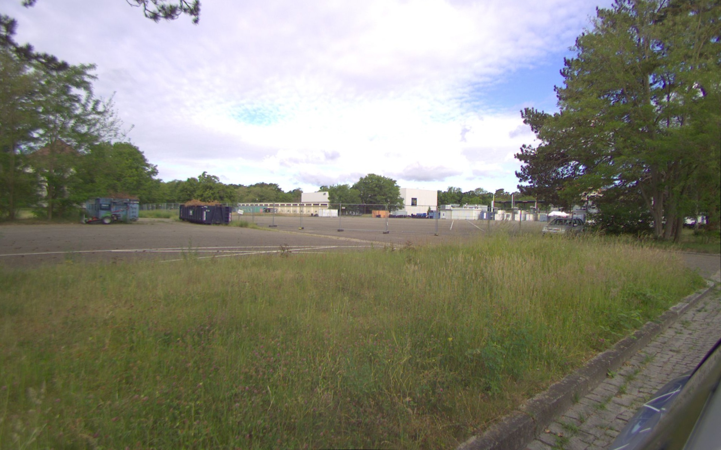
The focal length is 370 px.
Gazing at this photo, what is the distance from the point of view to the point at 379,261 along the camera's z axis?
25.9ft

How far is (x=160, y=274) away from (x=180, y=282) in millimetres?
770

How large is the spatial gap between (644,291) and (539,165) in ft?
84.0

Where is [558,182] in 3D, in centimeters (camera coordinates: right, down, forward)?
(1617, -296, 2974)

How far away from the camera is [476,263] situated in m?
6.45

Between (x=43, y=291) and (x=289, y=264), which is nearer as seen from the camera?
(x=43, y=291)

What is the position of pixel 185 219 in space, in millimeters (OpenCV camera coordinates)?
(-15644, -144, 34254)

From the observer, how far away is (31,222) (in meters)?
21.8

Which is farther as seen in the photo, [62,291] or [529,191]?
[529,191]

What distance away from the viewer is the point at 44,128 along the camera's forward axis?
21584mm

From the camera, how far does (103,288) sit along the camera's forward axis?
4.43 meters

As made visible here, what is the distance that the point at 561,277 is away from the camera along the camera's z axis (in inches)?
212

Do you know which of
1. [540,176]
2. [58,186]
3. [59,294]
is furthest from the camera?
[540,176]

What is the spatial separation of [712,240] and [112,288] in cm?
2845

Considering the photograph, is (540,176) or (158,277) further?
(540,176)

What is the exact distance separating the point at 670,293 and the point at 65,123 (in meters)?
32.2

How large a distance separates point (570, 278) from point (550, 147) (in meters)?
22.4

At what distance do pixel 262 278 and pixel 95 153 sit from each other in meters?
22.6

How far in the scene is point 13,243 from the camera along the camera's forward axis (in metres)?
10.7

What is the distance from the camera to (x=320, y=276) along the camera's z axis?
627 centimetres

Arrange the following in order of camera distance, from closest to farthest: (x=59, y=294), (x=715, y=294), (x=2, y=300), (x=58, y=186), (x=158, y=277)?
1. (x=2, y=300)
2. (x=59, y=294)
3. (x=158, y=277)
4. (x=715, y=294)
5. (x=58, y=186)

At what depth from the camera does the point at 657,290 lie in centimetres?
679

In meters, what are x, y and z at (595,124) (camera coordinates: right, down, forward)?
(13.38, -5.18, 20.84)
